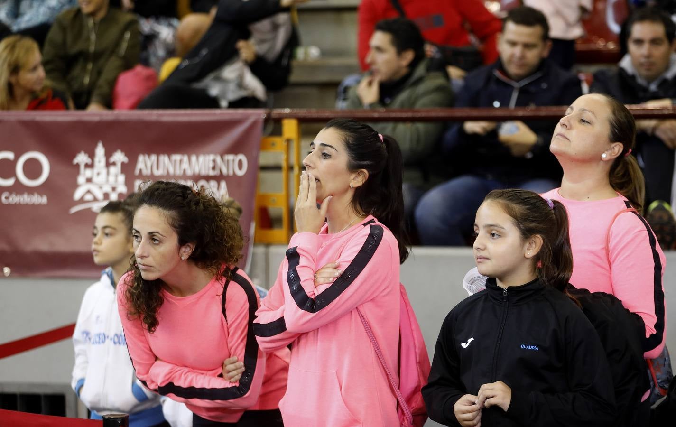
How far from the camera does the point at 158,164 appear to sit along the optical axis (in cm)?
936

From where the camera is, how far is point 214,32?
39.0 feet

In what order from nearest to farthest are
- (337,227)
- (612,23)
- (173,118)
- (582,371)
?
(582,371) < (337,227) < (173,118) < (612,23)

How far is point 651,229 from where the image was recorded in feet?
19.6

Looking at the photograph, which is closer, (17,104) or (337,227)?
(337,227)

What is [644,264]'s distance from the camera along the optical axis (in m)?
5.81

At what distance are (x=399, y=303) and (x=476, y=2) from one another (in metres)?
7.14

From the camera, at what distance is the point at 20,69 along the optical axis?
35.1 feet

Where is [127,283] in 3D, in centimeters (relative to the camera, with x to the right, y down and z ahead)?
(-86, 29, 659)

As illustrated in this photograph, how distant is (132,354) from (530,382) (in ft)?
6.55

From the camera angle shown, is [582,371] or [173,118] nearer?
[582,371]

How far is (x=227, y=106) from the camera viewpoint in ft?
39.0

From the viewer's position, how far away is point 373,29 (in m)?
12.7

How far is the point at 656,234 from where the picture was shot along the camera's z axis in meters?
8.68

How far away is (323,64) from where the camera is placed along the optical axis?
1430cm

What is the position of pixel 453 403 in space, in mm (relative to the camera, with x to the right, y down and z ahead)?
(385, 634, 5352)

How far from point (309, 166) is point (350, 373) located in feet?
3.03

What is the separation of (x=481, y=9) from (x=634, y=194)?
6.61 m

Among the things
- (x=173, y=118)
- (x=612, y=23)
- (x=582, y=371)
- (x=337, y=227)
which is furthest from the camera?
(x=612, y=23)

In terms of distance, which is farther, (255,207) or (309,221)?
(255,207)

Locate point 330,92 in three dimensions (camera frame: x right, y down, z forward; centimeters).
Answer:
(-7, -109, 1444)

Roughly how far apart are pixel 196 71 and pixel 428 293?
3.41 meters

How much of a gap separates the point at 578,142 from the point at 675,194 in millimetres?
3359
